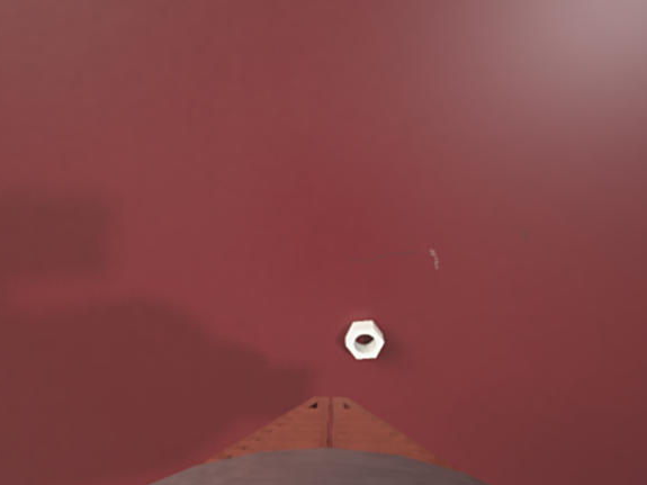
From this vantage point, how far off is point <556, 158>? A rough figure will do. Don't use digits. -> Eleven centimetres.
Is the nut at <366, 349> less than 6 centimetres from the camera? Answer yes or no. -> No.
Less than 30 centimetres between the lens and point <48, 268>? Answer yes or no. -> Yes.
Let me know the depth of point <632, 131>. A rough figure will do. Don't use digits. -> Eleven centimetres.
If I'm looking through this camera, how far away is point <156, 53>? A rough figure will do. Don't use digits. -> Eleven centimetres.
What depth does the camera see point <343, 9> at? A rough figure will do. Don't use digits. -> Eleven centimetres.
Estimate depth: point <392, 276>. A rough figure will do. Don't use digits. -> Thirteen centimetres.
